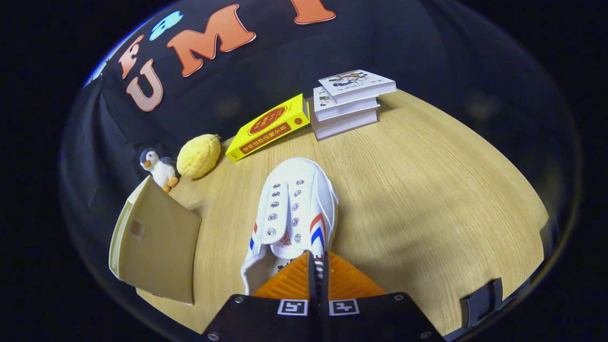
Query: camera to the white canvas shoe near x=297, y=208 distance pls
Result: 16 cm
Query: How much farther away does the yellow plush near x=199, y=155 sit than the wooden table near x=427, y=194?
Result: 30 cm
Query: Judge whether the spot at x=230, y=124 lies more than 120 cm away from the camera.
Result: Nope
Query: Taking depth into account, what's the distance between the yellow book near x=269, y=127 and the yellow plush near x=199, y=155?
Result: 26 cm
Query: the depth at the yellow book near x=269, y=127?
Result: 43 cm
Query: distance camera the spot at x=416, y=69
Result: 51 cm
Query: Please estimate how far the white canvas shoe near x=297, y=208 lies from the wooden table near x=427, y=194.
Result: 17 cm
Query: Give the depth of the spot at x=422, y=252 relative to the camera.
Result: 14 cm
